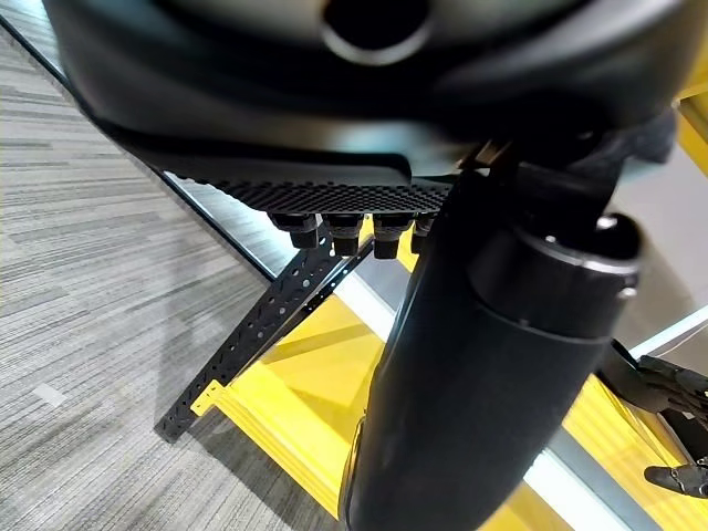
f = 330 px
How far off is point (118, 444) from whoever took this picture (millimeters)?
Around 527 mm.
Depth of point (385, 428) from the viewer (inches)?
I'd say 3.3 in.
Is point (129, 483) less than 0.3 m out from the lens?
No.
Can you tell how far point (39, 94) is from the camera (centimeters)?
Approximately 102.6 cm.
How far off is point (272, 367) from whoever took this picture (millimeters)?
Roughly 615 mm.
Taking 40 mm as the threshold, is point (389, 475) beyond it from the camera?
Yes.
